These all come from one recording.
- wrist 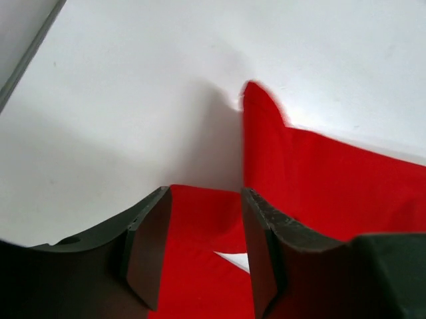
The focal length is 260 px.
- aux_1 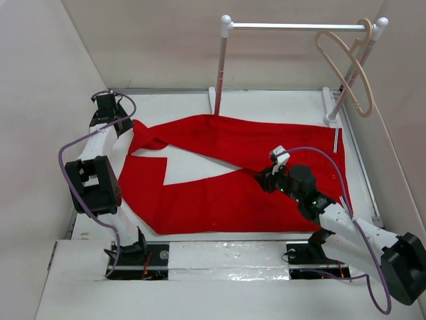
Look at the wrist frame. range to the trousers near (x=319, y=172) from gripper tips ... 17.7 centimetres
